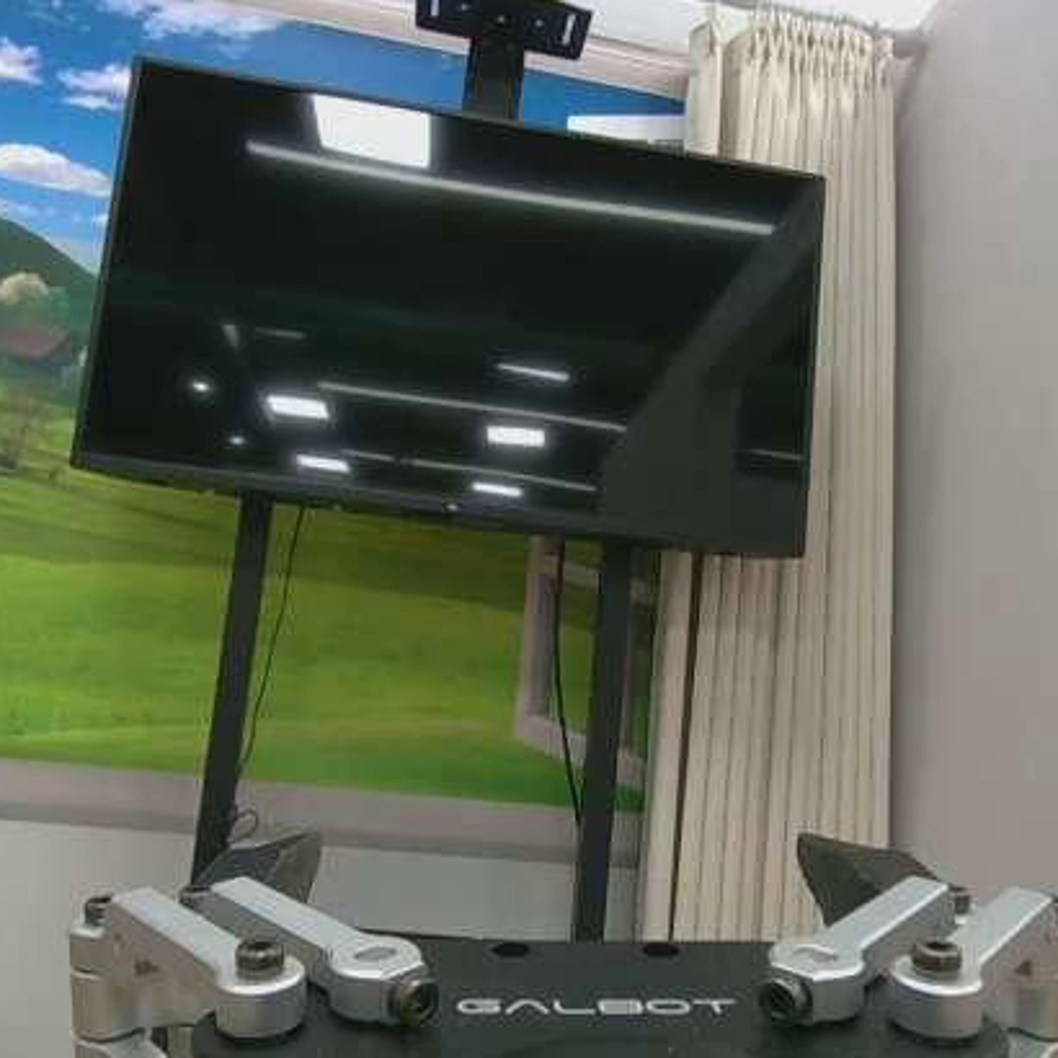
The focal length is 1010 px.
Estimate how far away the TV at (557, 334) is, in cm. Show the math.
Physical size ≈ 93.5 cm
Edges: (105, 263), (810, 375)
Apparent size = sqrt((810 - 105)^2 + (375 - 263)^2) = 714 px
Depth = focal length * physical size / apparent size = 1010 * 93.5 / 714 = 132.3 cm
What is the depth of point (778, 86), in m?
1.592
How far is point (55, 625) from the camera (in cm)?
142.6
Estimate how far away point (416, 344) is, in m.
1.308
